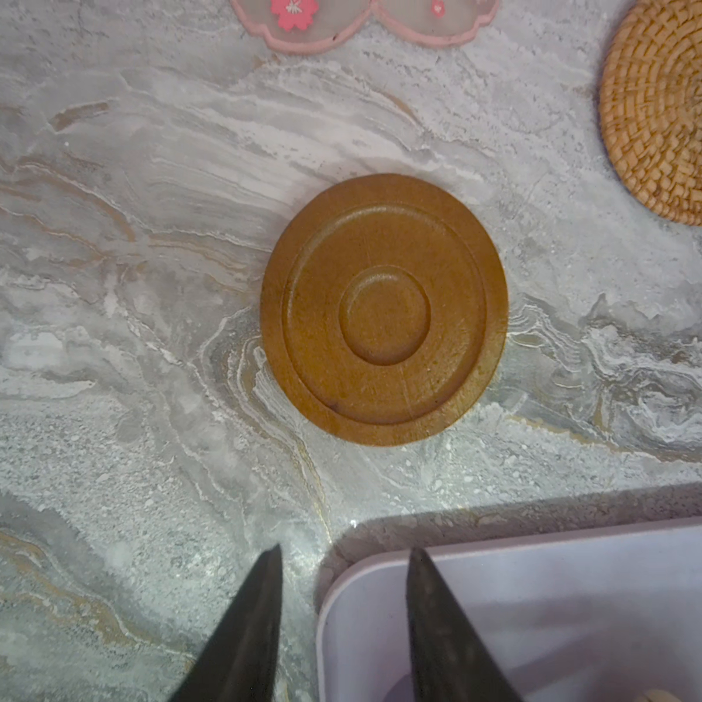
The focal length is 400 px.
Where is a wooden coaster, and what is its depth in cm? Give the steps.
Position in the image: (386, 298)
Opposite edges: (261, 309), (507, 309)
Size in pixels = 507 - 261 = 246 px
True size ≈ 10.8 cm
Depth = focal length × true size / size in pixels = 400 × 10.8 / 246 = 17.6 cm
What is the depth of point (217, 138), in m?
0.167
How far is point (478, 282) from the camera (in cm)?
17.4
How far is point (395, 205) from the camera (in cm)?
16.7
